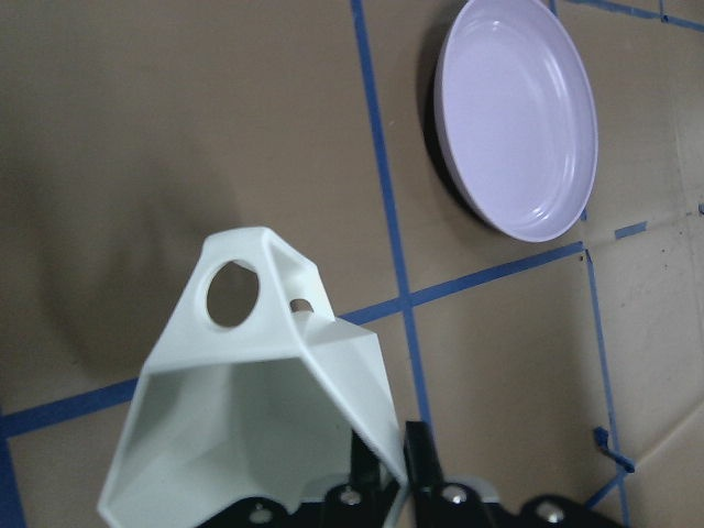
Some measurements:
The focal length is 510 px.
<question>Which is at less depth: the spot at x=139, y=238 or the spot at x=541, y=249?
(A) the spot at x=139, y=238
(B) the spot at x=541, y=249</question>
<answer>A</answer>
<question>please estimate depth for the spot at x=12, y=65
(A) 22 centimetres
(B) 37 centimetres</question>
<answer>A</answer>
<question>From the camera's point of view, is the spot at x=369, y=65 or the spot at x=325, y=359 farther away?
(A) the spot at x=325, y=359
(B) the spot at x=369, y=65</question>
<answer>B</answer>
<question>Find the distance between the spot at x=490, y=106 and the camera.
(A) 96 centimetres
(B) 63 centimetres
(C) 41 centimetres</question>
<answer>C</answer>
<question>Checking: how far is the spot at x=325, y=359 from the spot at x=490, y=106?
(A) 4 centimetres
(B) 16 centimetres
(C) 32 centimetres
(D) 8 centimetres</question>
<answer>C</answer>
